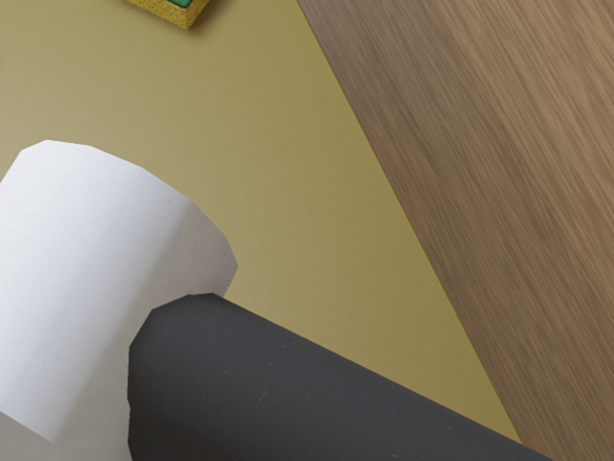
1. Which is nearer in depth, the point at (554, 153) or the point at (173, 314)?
point at (173, 314)
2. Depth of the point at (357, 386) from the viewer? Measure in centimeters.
63
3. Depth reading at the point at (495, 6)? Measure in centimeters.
153
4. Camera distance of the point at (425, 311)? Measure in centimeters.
134
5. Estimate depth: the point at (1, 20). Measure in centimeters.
147
